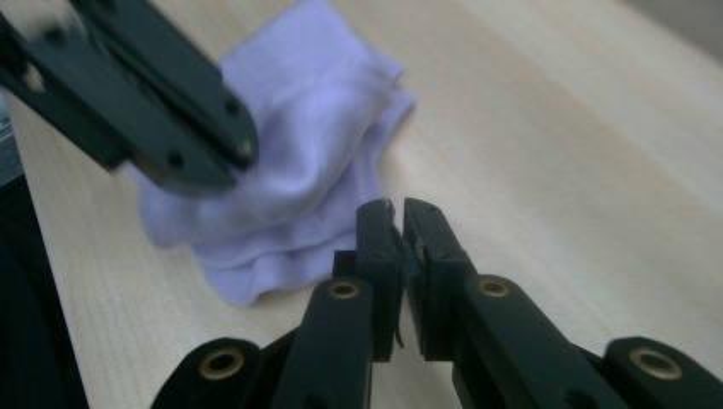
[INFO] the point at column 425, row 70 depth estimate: 14.5 cm
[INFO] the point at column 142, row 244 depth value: 13.1 cm
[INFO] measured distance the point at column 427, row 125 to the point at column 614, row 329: 8.6 cm
